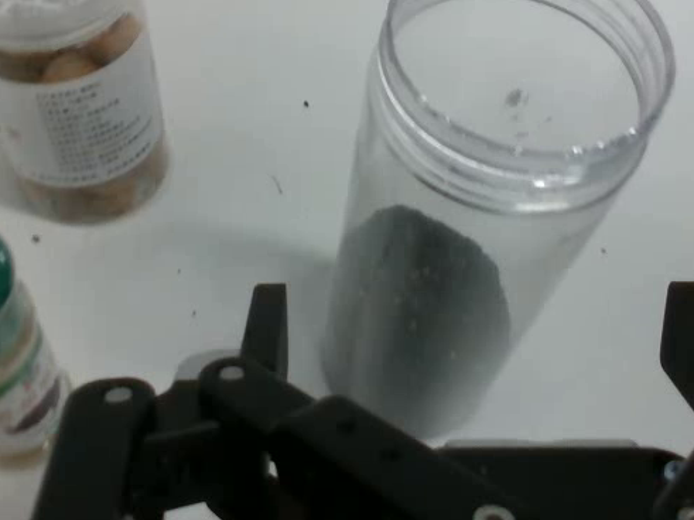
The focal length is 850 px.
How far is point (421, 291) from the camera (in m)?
0.218
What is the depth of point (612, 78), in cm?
18.3
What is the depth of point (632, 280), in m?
0.352
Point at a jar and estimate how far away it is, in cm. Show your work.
Position in the image: (520, 78)
Opposite edges: (359, 131), (587, 234)
Size in pixels = sqrt((587 - 359)**2 + (234 - 131)**2) = 250 px
True size ~ 5.8 cm
Depth = focal length * true size / size in pixels = 850 * 5.8 / 250 = 19.7 cm
